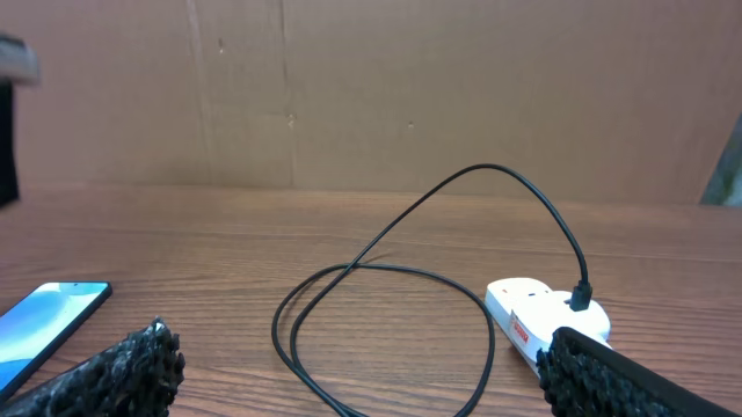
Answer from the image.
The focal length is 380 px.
<question>An arm moving in from the image's left side grabs the first object it reaches horizontally. Which is it, the black plug or the phone? Format: JSON</question>
<answer>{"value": "the phone"}</answer>
<question>After img = np.fliplr(img), which side of the black plug is the phone on, right or left? Format: JSON</question>
<answer>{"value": "right"}</answer>
